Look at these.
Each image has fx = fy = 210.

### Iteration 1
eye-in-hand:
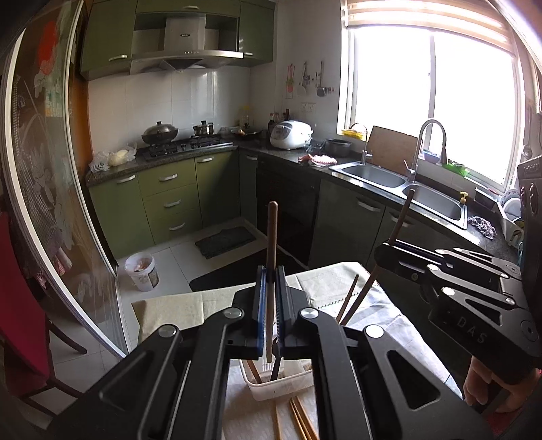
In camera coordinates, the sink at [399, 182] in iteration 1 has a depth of 1.050 m.

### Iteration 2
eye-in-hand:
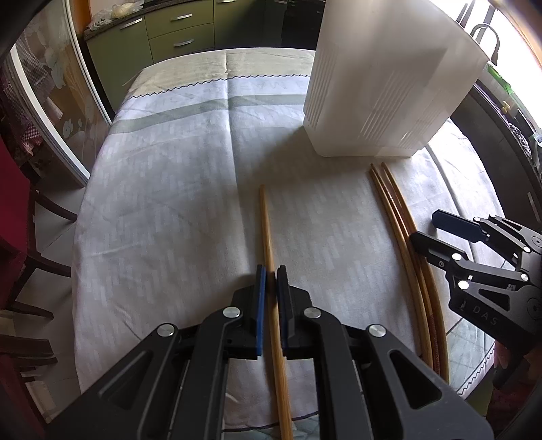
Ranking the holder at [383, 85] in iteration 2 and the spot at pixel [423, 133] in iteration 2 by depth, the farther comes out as the spot at pixel [423, 133] in iteration 2.

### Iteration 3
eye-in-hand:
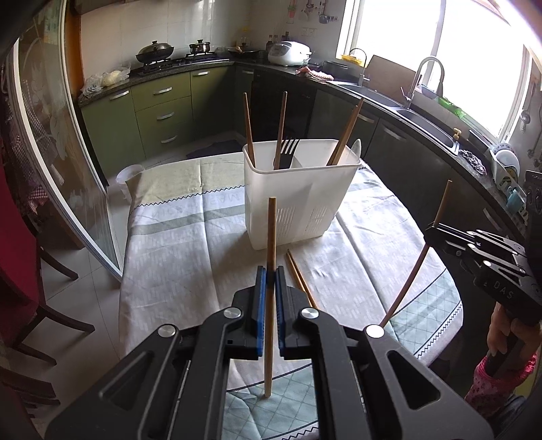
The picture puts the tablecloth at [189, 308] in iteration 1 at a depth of 0.430 m.
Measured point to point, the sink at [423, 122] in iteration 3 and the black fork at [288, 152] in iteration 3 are 1.198 m apart.
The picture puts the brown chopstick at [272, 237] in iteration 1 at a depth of 0.135 m.
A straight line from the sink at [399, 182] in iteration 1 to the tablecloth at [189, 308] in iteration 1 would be 1.220 m long.
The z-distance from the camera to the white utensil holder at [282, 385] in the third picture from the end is 0.200 m.
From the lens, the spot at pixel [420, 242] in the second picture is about 0.134 m away.
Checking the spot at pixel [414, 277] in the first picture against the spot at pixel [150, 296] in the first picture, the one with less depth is the spot at pixel [414, 277] in the first picture.
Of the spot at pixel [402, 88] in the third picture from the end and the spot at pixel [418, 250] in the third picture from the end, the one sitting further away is the spot at pixel [402, 88] in the third picture from the end.
